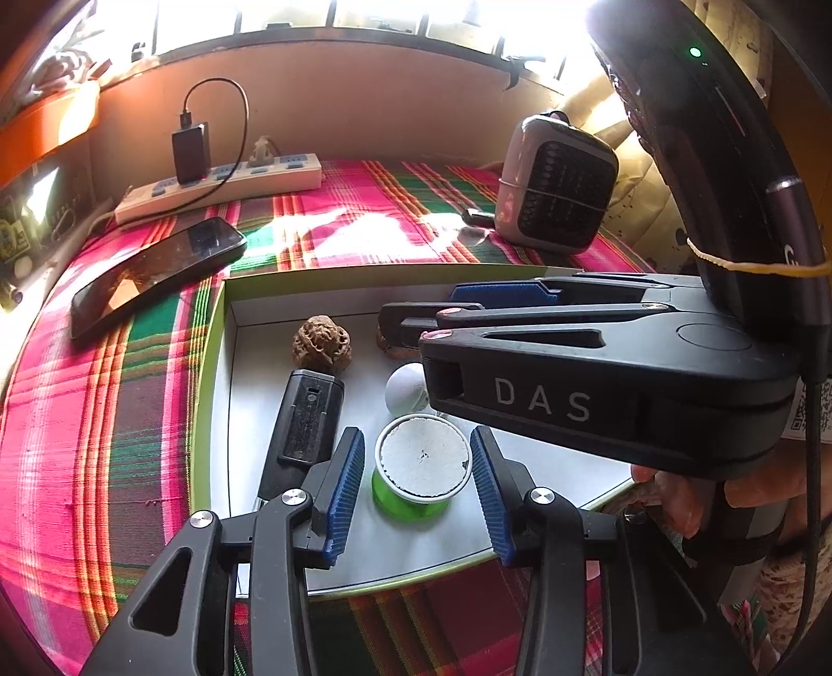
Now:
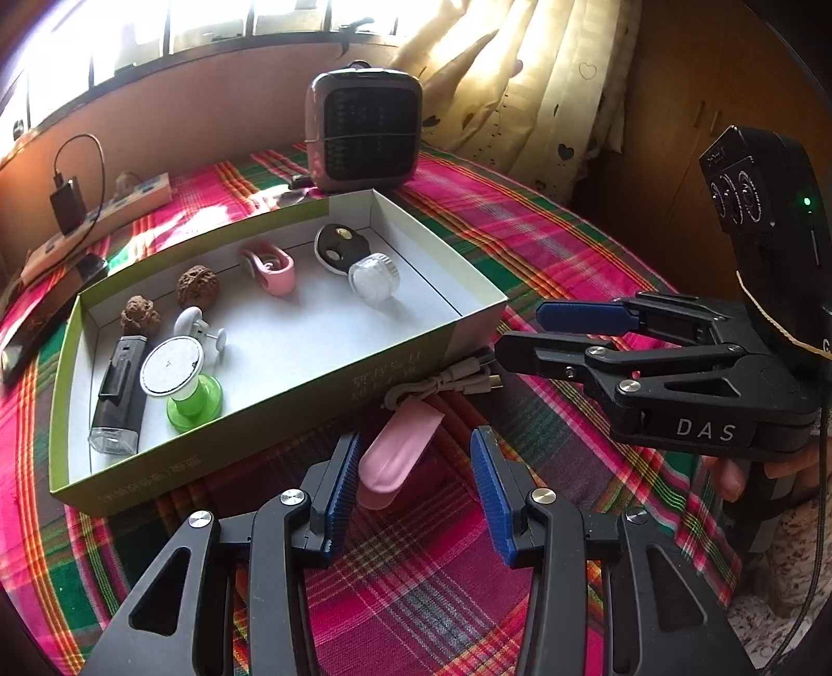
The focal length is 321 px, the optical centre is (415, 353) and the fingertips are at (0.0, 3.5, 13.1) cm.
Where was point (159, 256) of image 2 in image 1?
[346, 270]
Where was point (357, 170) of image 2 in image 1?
[543, 230]
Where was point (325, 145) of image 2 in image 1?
[526, 195]
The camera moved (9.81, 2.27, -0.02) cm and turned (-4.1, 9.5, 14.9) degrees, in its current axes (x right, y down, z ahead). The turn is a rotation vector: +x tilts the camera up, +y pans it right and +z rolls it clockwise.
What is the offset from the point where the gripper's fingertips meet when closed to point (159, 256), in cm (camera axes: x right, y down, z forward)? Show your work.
Same point in image 1: (346, 270)
Lens distortion: too large to triangulate
Depth by eye ≈ 15.4 cm
Right of the camera ≈ -16.9 cm
Down from the camera ≈ -6.4 cm
Offset = (right, down, depth) - fingertips = (-16.9, -6.4, 15.4) - (0.0, 3.5, 13.1) = (-16.9, -9.9, 2.3) cm
Between the fingers? no
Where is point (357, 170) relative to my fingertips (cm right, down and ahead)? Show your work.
Same point in image 1: (543, 230)
Lens distortion: too large to triangulate
Depth by eye ≈ 27.5 cm
Right of the camera ≈ -5.7 cm
Down from the camera ≈ -18.0 cm
Offset = (right, down, depth) - fingertips = (-5.7, -18.0, 27.5) - (0.0, 3.5, 13.1) = (-5.7, -21.5, 14.4) cm
Between the fingers? no
